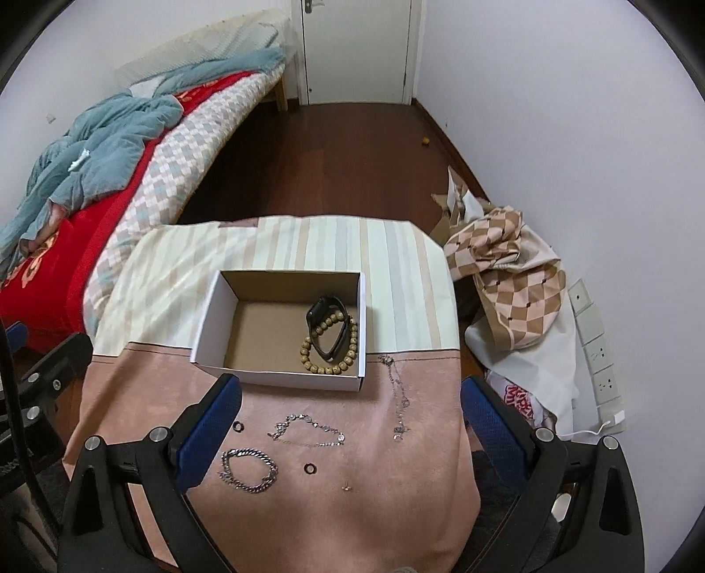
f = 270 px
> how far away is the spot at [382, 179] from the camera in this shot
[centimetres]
123.1 centimetres
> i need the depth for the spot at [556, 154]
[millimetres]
565 millimetres
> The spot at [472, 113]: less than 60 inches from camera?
Yes
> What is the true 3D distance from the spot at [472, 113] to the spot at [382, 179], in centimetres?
60.2 centimetres
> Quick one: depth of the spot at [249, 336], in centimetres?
33.4 centimetres
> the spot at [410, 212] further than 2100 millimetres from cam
No
